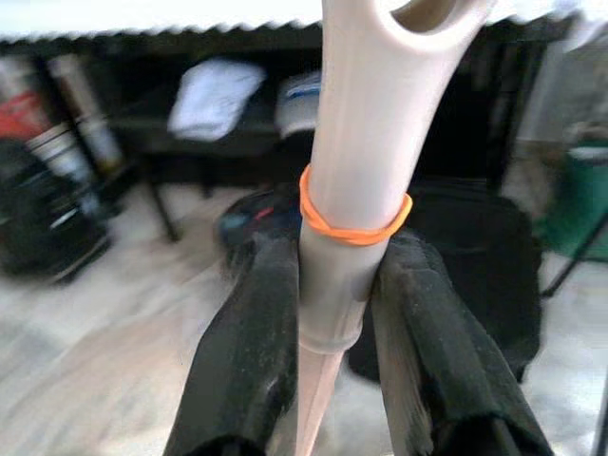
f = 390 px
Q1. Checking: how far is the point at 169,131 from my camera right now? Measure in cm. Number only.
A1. 93.4

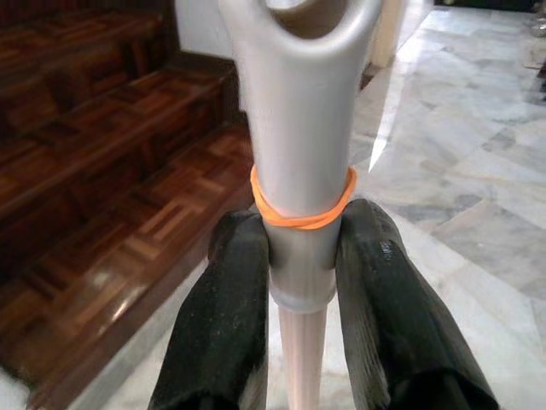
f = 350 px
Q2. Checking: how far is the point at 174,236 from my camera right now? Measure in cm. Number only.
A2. 83.7

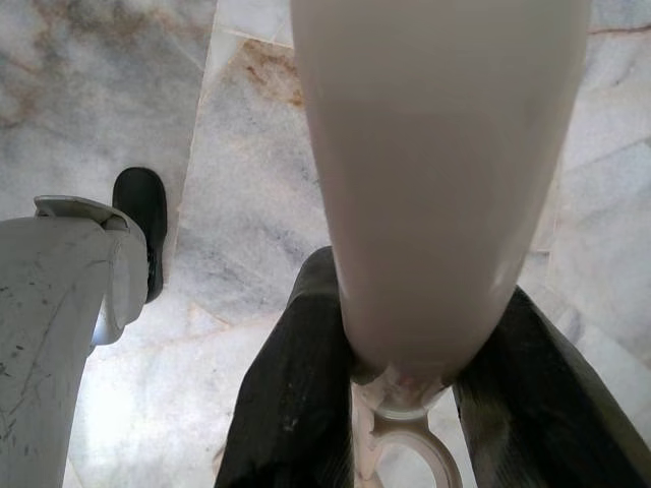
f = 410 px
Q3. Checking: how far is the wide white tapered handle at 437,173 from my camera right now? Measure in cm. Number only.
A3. 6.7

